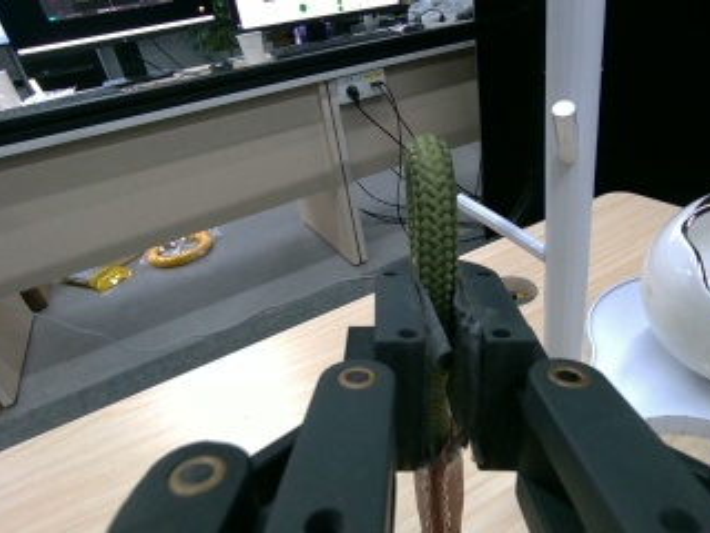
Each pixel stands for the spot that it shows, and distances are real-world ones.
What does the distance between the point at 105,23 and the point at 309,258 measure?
96.8 cm

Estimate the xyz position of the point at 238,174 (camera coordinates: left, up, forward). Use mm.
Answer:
(328, 263, 1406)

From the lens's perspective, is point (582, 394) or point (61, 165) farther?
point (61, 165)

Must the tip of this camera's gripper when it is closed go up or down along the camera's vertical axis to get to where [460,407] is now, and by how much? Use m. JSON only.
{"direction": "down", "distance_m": 0.019}

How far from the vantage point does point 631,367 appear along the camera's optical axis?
30.4 centimetres

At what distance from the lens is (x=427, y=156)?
0.332 feet

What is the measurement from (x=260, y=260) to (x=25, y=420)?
0.870 metres

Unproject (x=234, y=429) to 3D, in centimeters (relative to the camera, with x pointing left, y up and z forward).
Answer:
(8.5, -11.6, 34.9)

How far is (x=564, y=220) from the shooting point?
0.656 ft

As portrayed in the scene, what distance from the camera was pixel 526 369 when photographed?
3.08 inches

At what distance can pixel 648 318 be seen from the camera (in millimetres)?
284

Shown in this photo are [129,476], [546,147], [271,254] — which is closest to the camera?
[546,147]

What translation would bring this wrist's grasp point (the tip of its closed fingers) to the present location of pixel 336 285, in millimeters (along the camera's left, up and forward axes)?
(79, -57, 1550)

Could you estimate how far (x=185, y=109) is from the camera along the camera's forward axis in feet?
3.877

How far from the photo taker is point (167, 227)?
1394mm

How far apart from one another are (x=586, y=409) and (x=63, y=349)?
6.066ft

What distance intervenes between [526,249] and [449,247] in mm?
137

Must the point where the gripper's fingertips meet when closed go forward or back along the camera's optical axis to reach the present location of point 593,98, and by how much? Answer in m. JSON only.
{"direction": "forward", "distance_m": 0.063}

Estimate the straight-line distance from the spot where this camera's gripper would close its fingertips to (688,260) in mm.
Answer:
213

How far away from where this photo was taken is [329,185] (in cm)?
153.8

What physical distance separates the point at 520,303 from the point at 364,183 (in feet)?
5.988

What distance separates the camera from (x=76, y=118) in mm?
1131

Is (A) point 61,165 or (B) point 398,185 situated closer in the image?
(A) point 61,165

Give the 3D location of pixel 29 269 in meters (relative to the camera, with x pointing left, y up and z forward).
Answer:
(0.830, -0.008, 1.302)

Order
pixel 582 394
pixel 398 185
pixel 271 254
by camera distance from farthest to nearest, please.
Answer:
pixel 398 185 > pixel 271 254 > pixel 582 394

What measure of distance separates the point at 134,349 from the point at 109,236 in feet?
1.308

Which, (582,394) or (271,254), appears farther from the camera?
(271,254)
